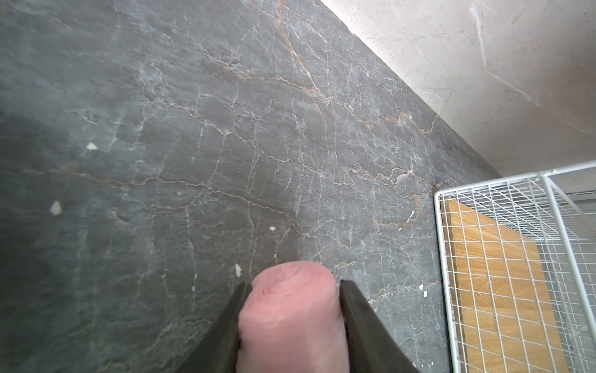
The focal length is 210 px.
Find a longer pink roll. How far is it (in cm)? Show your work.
Location: (290, 320)
Edges: (239, 317), (342, 317)
Span in pixels = 342 - 239 = 103 px
Actual span ≈ 3.9 cm
Depth = focal length × actual span / span in pixels = 210 × 3.9 / 103 = 8.0 cm
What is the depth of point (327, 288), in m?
0.083
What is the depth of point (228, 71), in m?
0.125
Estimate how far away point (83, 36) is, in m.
0.091
